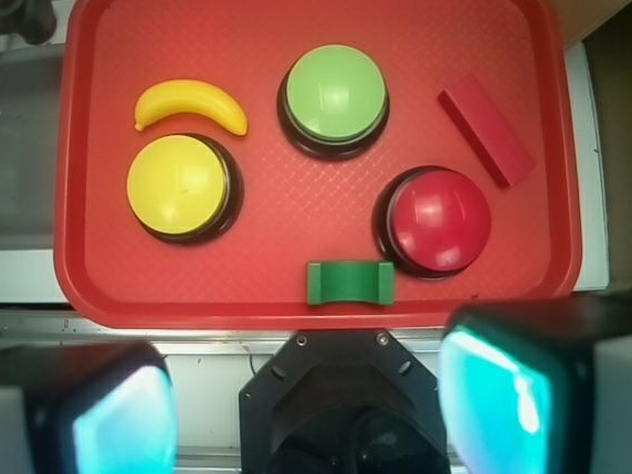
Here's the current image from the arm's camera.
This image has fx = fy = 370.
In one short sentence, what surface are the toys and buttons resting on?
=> They are resting on a red plastic tray with a textured base and rounded corners.
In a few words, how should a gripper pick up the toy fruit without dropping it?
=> Gently grip across its middle
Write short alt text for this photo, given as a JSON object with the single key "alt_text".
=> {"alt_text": "Overhead view of three domed buttons, a toy banana and two blocks, with a robot gripper at the bottom edge."}
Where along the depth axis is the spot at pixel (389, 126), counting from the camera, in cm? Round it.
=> 29
